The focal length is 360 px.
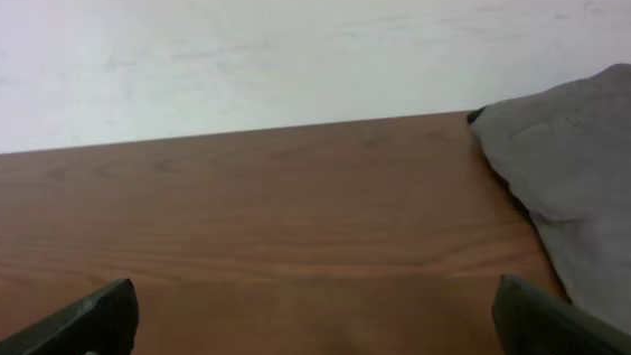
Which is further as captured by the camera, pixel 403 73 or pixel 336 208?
pixel 403 73

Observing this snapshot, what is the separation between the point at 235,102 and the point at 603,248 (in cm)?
51.2

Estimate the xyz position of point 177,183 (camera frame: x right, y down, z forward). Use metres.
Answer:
(-0.196, 0.008, 0.512)

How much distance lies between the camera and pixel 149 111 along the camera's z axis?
0.627m

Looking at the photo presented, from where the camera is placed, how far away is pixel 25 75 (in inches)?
24.20

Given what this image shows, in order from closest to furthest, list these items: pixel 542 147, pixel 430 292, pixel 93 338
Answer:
pixel 93 338, pixel 430 292, pixel 542 147

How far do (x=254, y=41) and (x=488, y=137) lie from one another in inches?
14.01

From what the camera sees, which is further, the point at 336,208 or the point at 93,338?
the point at 336,208

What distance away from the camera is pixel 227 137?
0.620m

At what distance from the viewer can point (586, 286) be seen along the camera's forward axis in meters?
0.278

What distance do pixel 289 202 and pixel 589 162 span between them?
30.8cm

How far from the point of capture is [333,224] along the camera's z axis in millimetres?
389

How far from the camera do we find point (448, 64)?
0.535 metres

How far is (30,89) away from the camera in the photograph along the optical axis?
2.057ft

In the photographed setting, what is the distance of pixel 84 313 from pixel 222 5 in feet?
1.749

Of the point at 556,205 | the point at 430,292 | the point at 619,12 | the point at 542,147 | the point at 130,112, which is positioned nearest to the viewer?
the point at 430,292

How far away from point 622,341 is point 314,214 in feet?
1.144

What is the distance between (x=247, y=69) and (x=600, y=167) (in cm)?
46.7

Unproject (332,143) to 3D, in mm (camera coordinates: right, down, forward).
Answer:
(26, -50, 545)

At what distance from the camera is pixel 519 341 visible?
0.082m

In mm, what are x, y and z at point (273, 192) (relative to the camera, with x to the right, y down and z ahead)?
(-53, 18, 457)

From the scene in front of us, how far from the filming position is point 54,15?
1.822 ft

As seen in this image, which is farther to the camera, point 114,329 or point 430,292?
point 430,292
